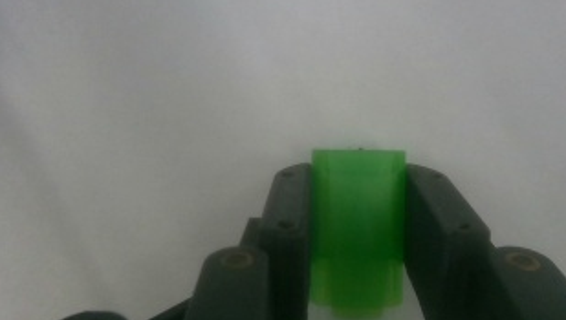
What is the depth value of the spot at (416,308), in cm? Roughly is fine.
approximately 11 cm

Could you estimate how far the spot at (52,13) is from the camera, in cm? Roughly is fine.
approximately 13 cm

Find the depth of the spot at (374,116). Use cm. Roughly is fine.
approximately 12 cm

Is the spot at (453,304) nearer the camera than the spot at (129,234), or is it the reverse?
the spot at (453,304)

The spot at (528,61): less than 6.8 cm from camera? Return a boolean.
false

Depth estimate for the spot at (70,172), please. Use cm. Roughly is fine.
approximately 12 cm

How distant is the spot at (129,234) from the spot at (416,308), in cm? Roughly is fine.
approximately 9 cm

